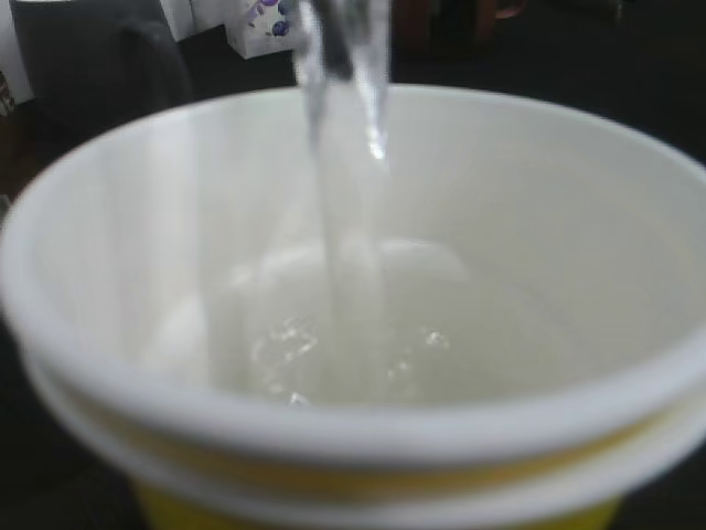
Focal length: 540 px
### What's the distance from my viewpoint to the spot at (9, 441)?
Looks like 164 mm.

